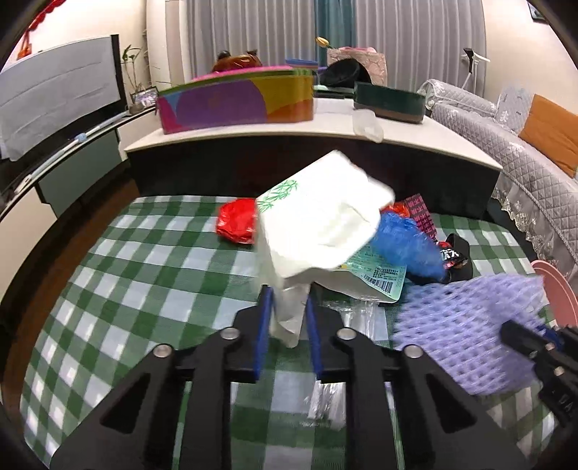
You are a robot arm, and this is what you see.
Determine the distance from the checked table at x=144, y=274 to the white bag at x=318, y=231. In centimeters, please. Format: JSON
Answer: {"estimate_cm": 20.8}
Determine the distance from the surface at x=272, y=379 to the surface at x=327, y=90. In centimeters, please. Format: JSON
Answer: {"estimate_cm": 66.7}
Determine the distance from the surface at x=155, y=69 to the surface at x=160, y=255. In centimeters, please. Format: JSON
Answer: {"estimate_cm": 189.9}
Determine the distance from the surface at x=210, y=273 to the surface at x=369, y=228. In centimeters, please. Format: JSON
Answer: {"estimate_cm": 16.7}
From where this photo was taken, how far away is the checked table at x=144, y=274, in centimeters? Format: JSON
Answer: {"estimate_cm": 20.9}
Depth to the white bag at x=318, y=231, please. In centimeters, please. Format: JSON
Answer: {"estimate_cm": 11.1}
